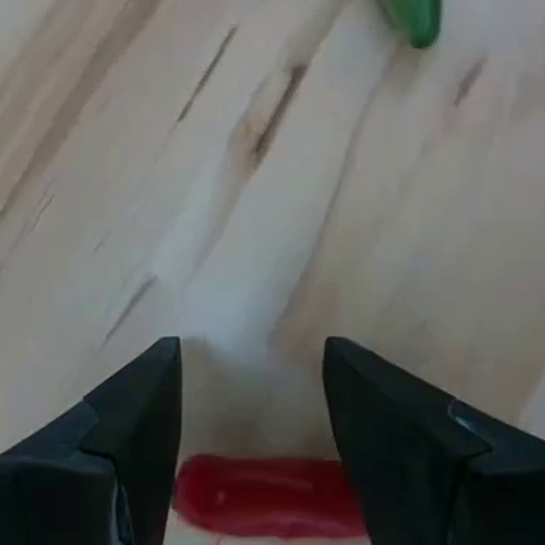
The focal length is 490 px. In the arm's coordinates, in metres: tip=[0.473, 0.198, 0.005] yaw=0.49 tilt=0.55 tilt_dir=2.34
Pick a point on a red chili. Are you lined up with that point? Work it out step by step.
Red chili: at (285, 498)
Spot straight below the gripper: (253, 363)
Offset right in the image ≈ 0.006 m
Offset up in the image ≈ -0.027 m
Image right, in the arm's axes = (cos(yaw), sin(yaw)) = (cos(0.49), sin(0.49)) = (0.882, 0.471)
Image up, in the arm's axes = (-sin(yaw), cos(yaw)) = (-0.471, 0.882)
Move = offset right × image right + offset up × image up = 0.006 × (0.882, 0.471) + (-0.027) × (-0.471, 0.882) = (0.018, -0.021) m
New position = tip + move = (0.473, 0.198) + (0.018, -0.021) = (0.491, 0.177) m
Length of the move = √(0.018² + (-0.021)²) = 0.028 m
Lined up (within 0.02 m)? 0.028 ≥ 0.02, so no
